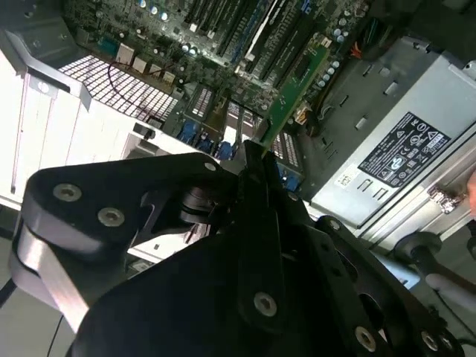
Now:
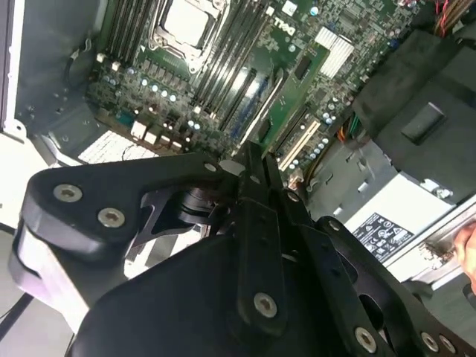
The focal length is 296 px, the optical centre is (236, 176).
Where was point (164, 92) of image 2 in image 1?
[154, 9]
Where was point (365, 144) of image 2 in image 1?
[388, 50]
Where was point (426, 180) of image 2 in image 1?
[470, 64]
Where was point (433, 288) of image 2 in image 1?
[442, 238]
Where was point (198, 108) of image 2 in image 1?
[193, 26]
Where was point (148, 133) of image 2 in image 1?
[136, 59]
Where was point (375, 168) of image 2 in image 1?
[405, 65]
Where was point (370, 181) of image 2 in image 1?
[400, 79]
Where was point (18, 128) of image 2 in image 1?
out of view
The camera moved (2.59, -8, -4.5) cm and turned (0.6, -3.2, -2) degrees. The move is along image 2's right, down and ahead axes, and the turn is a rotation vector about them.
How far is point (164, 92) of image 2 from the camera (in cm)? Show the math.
Same point in image 1: (154, 9)
Lens distortion: small
With the camera's turn undone = (154, 9) rotated by (-0.6, 3.2, 2) degrees = (178, 13)
Parallax in y = 13 - 92 = -79 px
Pixels from centre = 13 - 176 = -163 px
Depth = (focal length * move down - pixels from centre * move ahead) / parallax = (296 * (-8) - (-163) * (-4.5)) / (-79) = (-2368 - 733.5) / (-79) = -3101.5 / (-79) = 39.3 cm
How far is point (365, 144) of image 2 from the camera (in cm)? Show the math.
Same point in image 1: (388, 50)
Lens distortion: small
With the camera's turn undone = (388, 50) rotated by (-0.6, 3.2, 2) degrees = (413, 56)
Parallax in y = 56 - 144 = -88 px
Pixels from centre = 56 - 176 = -120 px
Depth = (focal length * move down - pixels from centre * move ahead) / parallax = (296 * (-8) - (-120) * (-4.5)) / (-88) = (-2368 - 540) / (-88) = -2908 / (-88) = 33.0 cm
